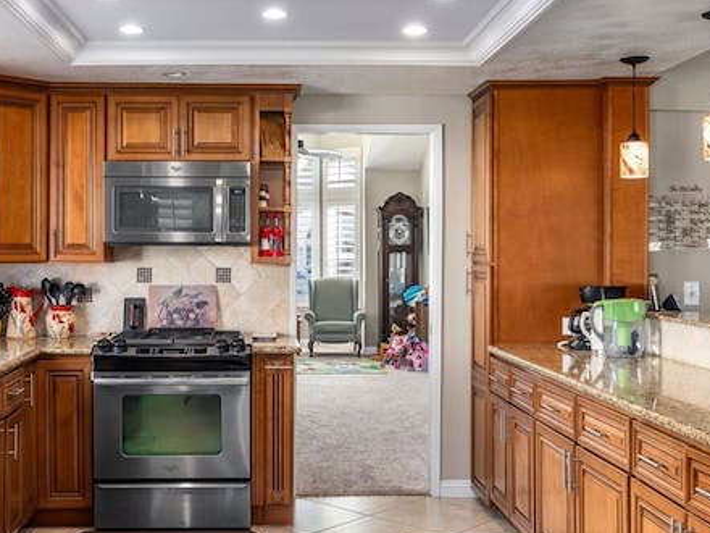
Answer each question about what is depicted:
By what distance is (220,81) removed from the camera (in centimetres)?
429

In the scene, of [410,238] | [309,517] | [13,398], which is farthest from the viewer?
[410,238]

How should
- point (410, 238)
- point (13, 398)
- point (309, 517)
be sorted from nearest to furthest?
1. point (13, 398)
2. point (309, 517)
3. point (410, 238)

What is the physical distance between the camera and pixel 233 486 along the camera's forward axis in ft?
13.2

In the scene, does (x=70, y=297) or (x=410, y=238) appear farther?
(x=410, y=238)

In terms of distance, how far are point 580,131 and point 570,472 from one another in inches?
78.4

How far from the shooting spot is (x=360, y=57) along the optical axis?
3995 millimetres

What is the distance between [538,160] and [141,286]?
2.35m

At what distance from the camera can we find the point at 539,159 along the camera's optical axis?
14.4 ft

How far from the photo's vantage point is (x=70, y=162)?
435 centimetres

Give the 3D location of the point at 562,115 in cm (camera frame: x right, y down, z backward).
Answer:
(111, -81, -441)

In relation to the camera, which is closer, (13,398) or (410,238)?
(13,398)

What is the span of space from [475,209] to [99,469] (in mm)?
2510

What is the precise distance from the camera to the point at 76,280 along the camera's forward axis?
4.59 meters

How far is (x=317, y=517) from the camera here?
4256 mm

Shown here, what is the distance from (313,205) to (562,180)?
6.92 meters

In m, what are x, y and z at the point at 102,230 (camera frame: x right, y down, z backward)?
(-1.39, -0.20, -4.34)

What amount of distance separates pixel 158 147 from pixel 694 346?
2.84 m

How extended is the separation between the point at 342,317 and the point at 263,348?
20.8 feet

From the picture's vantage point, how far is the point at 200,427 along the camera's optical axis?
4034mm

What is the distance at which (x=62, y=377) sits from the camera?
4003 millimetres

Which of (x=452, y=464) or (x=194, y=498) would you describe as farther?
(x=452, y=464)

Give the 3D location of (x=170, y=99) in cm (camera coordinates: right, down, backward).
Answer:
(-102, -92, -436)
